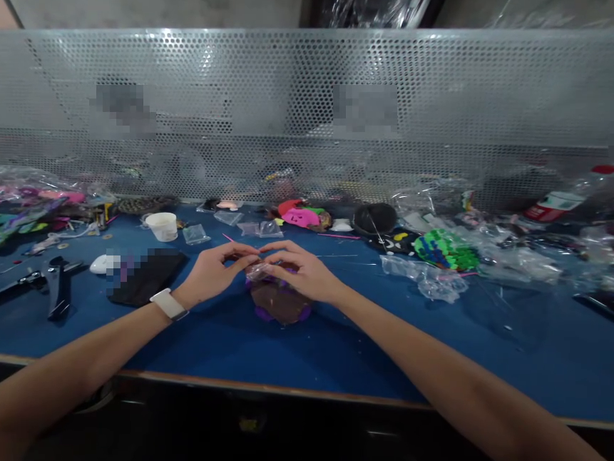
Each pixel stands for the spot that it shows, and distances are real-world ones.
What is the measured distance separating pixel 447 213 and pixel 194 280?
782mm

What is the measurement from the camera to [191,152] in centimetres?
99.1

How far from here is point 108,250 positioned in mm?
387

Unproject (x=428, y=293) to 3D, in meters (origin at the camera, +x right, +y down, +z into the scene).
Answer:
(0.216, 0.156, 0.489)

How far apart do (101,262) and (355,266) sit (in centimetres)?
54.7

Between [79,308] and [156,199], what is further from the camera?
[156,199]

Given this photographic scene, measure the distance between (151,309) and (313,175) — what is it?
866 mm

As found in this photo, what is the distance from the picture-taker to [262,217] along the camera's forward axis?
62.1 cm

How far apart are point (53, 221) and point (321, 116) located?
1.36 meters

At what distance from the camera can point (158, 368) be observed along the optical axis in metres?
0.25

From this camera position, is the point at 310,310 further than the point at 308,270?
Yes

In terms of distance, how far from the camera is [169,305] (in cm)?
26.6

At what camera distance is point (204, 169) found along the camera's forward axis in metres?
0.89

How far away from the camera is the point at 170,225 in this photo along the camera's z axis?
1.515ft

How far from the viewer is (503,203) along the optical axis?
0.88 meters

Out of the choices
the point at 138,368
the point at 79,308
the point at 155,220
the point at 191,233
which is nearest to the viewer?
the point at 138,368

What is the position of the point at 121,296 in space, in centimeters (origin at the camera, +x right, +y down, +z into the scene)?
(-32.2, 15.5, 31.9)

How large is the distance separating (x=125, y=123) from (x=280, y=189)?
89.8 cm

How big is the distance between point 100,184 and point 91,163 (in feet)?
1.19

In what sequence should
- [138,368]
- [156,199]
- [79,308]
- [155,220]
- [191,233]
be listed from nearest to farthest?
[138,368] < [79,308] < [155,220] < [191,233] < [156,199]

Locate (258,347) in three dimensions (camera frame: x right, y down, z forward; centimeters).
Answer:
(-6.9, 22.6, 31.4)

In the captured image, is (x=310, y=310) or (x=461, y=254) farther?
(x=461, y=254)

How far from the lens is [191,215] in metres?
0.60
